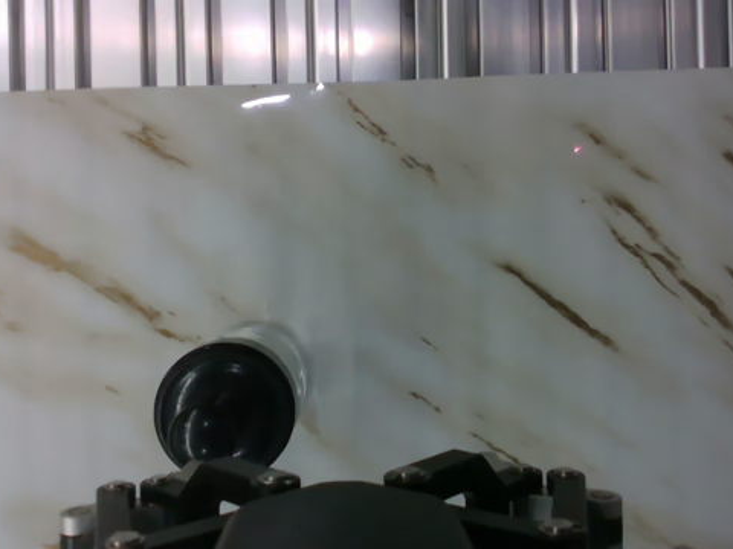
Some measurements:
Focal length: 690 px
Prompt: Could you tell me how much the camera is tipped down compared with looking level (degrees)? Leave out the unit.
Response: 88

